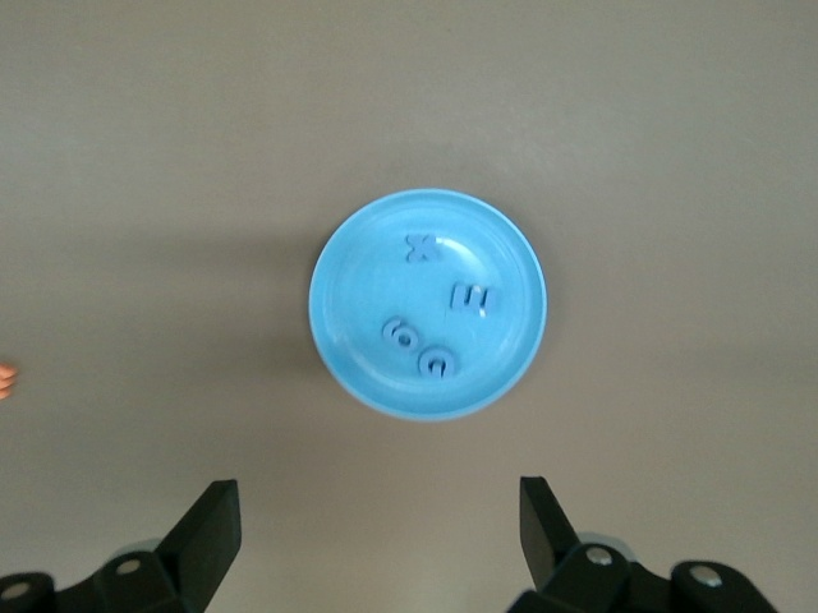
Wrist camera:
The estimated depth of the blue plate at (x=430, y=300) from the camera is 43.1 cm.
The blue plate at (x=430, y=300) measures 19.6 cm across.
